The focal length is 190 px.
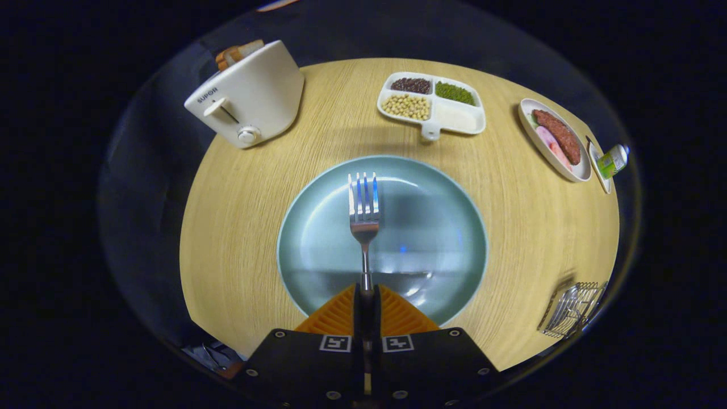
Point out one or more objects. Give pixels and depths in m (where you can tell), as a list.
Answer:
- steel fork (363, 207)
- round pale-blue plate (443, 226): 0.177 m
- wire cutlery holder (573, 309)

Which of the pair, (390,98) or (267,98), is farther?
(390,98)

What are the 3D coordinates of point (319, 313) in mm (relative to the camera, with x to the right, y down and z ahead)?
(-30, 70, 94)

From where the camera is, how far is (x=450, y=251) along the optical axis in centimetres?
17.0

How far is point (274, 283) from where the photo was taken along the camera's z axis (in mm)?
191

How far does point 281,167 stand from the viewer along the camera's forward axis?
0.759 feet

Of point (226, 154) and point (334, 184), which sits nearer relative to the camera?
point (334, 184)

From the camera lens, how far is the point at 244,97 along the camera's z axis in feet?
0.458

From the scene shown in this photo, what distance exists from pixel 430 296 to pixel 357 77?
1.408ft

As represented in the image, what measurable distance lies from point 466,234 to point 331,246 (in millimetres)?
138

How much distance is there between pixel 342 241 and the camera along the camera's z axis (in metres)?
0.187

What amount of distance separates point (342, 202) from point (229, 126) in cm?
20.2

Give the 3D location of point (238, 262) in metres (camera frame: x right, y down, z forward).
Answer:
(-0.179, 0.080, 0.202)

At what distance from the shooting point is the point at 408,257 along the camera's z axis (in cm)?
17.7

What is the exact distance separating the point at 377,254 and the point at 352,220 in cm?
5.2

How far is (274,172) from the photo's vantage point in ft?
0.756

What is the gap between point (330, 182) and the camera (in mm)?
187
